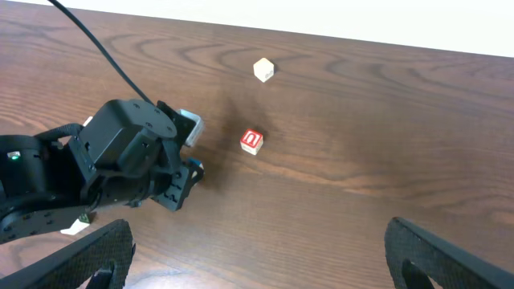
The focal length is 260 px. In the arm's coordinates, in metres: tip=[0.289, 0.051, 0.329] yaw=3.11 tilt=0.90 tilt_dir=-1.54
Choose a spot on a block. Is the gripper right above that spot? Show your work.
Block: at (252, 140)
Going straight down, the gripper lands at: (272, 266)
Gap right in the image ~ -0.029 m
Gap up in the image ~ 0.200 m
Image right, in the arm's axes = (cos(yaw), sin(yaw)) = (cos(3.11), sin(3.11)) = (-1.000, 0.032)
Image up, in the arm's axes = (-sin(yaw), cos(yaw)) = (-0.032, -1.000)
Move = gap right * image right + gap up * image up = -0.029 * (-1.000, 0.032) + 0.200 * (-0.032, -1.000) = (0.023, -0.201) m
Goal = tip + move = (0.289, 0.051) + (0.023, -0.201) = (0.312, -0.150) m
Length of the move = sqrt(0.023**2 + (-0.201)**2) = 0.202 m
Lined up (within 0.02 m)? 0.202 >= 0.02, so no
